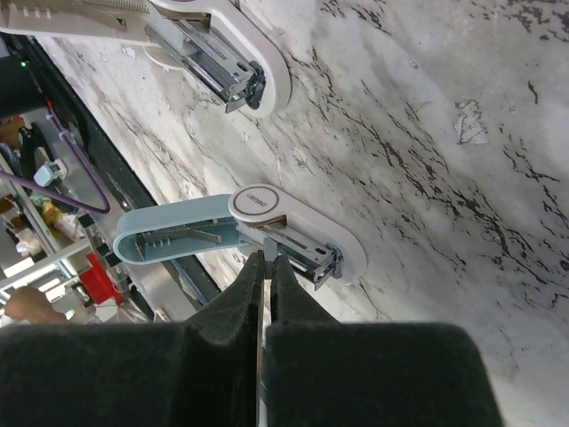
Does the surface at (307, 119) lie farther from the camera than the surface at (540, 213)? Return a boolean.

True

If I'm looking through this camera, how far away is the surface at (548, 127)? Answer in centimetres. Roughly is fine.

The depth is 7 cm.

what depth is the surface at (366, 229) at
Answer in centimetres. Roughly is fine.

Estimated at 13 cm.

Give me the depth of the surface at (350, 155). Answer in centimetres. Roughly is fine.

Around 12 cm.

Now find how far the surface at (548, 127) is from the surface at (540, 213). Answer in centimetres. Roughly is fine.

Straight line: 2 cm.

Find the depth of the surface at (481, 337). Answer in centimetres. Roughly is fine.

Around 12 cm.

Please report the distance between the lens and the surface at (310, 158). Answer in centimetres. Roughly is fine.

Looks like 14 cm.

